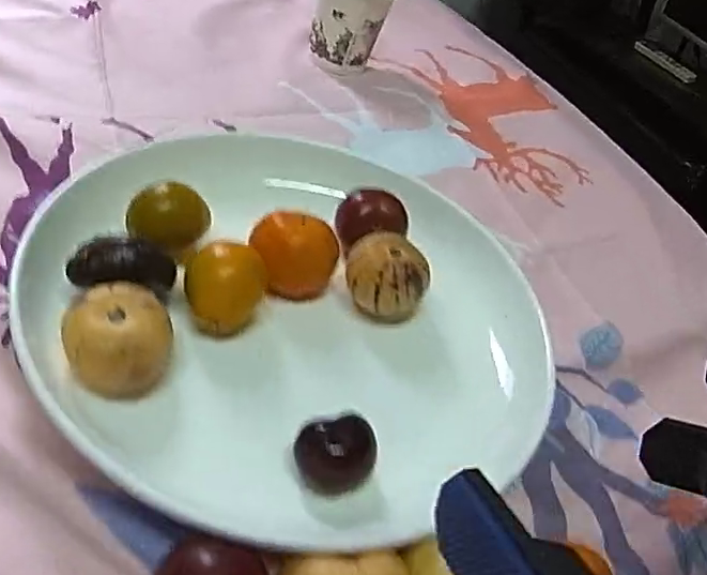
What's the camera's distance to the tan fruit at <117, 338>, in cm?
24.3 cm
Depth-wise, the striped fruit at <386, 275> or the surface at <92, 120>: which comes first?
The striped fruit at <386, 275>
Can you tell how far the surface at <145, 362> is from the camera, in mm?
249 mm
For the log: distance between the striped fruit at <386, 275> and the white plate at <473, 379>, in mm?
68 mm
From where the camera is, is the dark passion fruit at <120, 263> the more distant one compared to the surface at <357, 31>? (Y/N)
N
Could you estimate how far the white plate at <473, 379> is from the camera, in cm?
32.3 cm
